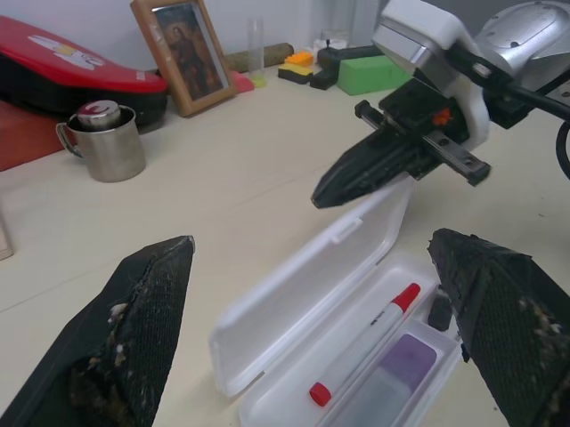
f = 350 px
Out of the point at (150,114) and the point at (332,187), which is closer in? The point at (332,187) is nearer the lens.
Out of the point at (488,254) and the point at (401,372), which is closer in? The point at (488,254) is nearer the lens.
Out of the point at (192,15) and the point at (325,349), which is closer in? The point at (325,349) is nearer the lens.
